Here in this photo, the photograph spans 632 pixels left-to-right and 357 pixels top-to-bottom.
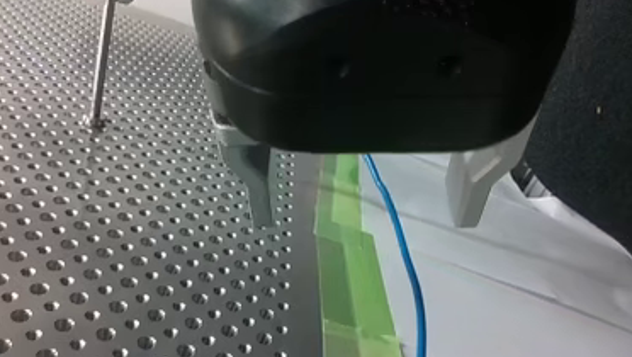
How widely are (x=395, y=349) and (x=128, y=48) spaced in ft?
1.58

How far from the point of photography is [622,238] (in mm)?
628

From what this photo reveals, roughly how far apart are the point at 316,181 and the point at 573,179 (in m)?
0.40

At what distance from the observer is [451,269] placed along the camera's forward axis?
1.404ft

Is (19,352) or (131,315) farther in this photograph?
(131,315)

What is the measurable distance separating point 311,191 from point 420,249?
4.23 inches

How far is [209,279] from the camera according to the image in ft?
1.04

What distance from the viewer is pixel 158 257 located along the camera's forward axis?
32.4cm

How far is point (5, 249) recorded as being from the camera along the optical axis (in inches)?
11.16

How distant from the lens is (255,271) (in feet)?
1.10

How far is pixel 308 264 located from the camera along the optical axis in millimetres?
362

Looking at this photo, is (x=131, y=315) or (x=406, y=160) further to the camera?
(x=406, y=160)

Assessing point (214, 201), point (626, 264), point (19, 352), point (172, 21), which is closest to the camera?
point (19, 352)

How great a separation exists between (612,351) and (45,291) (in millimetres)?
403

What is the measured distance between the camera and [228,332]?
287mm

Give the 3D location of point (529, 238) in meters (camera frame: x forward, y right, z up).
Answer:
(0.541, 0.225, -0.064)

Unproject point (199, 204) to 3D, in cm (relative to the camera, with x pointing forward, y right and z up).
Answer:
(38.6, -8.7, -2.0)
